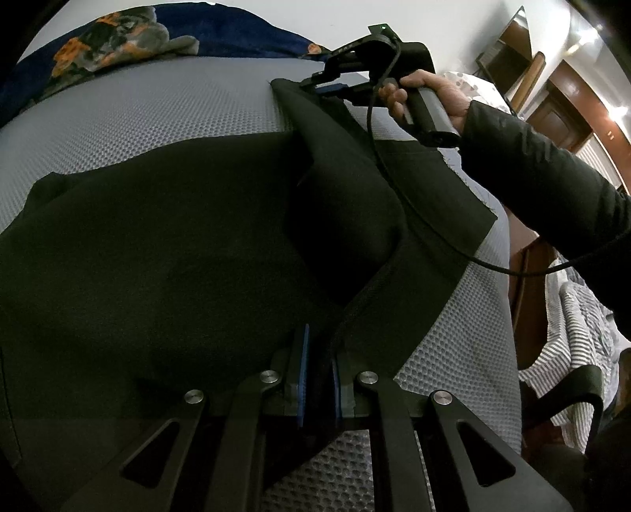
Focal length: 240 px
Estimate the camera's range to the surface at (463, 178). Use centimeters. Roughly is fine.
35 centimeters.

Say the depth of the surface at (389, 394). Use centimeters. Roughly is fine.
7 centimeters.

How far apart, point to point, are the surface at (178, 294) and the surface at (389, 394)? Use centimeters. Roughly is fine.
10 centimeters.

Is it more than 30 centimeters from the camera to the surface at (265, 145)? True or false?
False.

